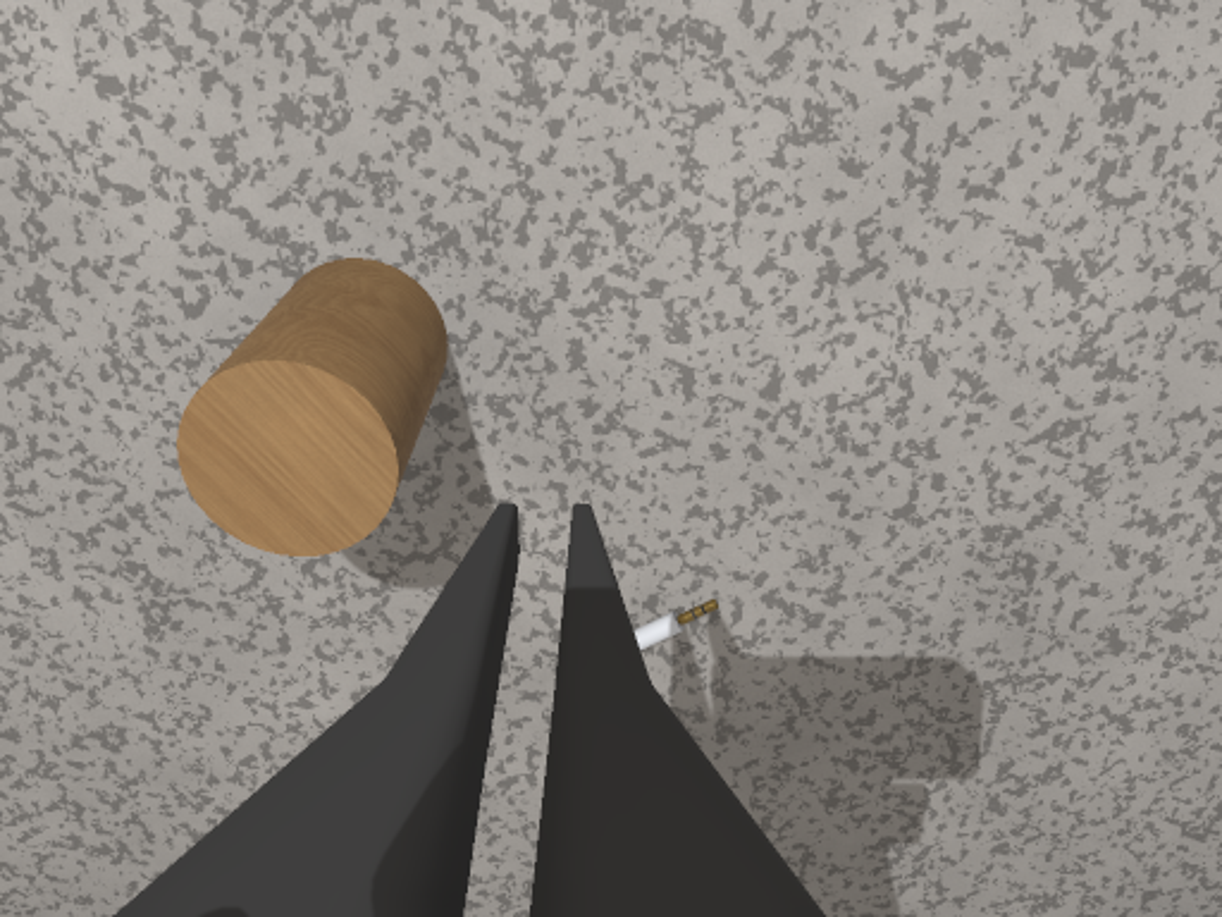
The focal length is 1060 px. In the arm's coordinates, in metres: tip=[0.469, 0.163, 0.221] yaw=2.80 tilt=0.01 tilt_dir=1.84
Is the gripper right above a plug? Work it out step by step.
Plug: at (671, 624)
Spot straight below the gripper: (582, 215)
Gap right in the picture ≈ 0.027 m
Gap up in the picture ≈ -0.129 m
Picture right, in the arm's axes = (cos(yaw), sin(yaw)) = (cos(2.80), sin(2.80)) = (-0.942, 0.335)
Picture up, in the arm's axes = (-sin(yaw), cos(yaw)) = (-0.335, -0.942)
Move = gap right · picture right + gap up · picture up = 0.027 · (-0.942, 0.335) + (-0.129) · (-0.335, -0.942) = (0.018, 0.131) m
New position = tip + move = (0.469, 0.163) + (0.018, 0.131) = (0.487, 0.294) m
Length of the move = √(0.018² + 0.131²) = 0.132 m
Lined up (within 0.02 m)? 0.132 ≥ 0.02, so no
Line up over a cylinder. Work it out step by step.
Cylinder: at (316, 411)
Spot straight below the gripper: (582, 215)
Gap right in the picture ≈ -0.055 m
Gap up in the picture ≈ -0.024 m
Picture right, in the arm's axes = (cos(yaw), sin(yaw)) = (cos(2.80), sin(2.80)) = (-0.942, 0.335)
Picture up, in the arm's axes = (-sin(yaw), cos(yaw)) = (-0.335, -0.942)
Move = gap right · picture right + gap up · picture up = -0.055 · (-0.942, 0.335) + (-0.024) · (-0.335, -0.942) = (0.060, 0.004) m
New position = tip + move = (0.469, 0.163) + (0.060, 0.004) = (0.529, 0.167) m
Length of the move = √(0.060² + 0.004²) = 0.060 m
Lined up to begin with (within 0.02 m)? 0.060 ≥ 0.02, so no
